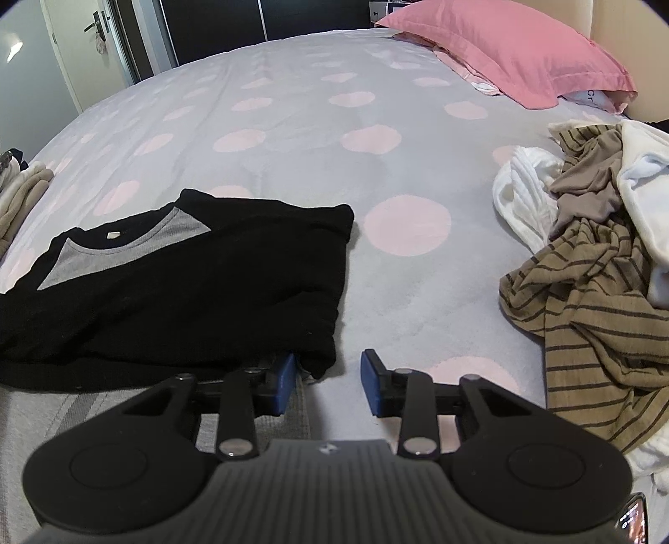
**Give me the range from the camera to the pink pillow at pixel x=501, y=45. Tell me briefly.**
Approximately 434 mm.

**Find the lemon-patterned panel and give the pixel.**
I can't tell, because I don't see any lemon-patterned panel.

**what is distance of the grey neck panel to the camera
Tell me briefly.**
I'd estimate 251 mm.

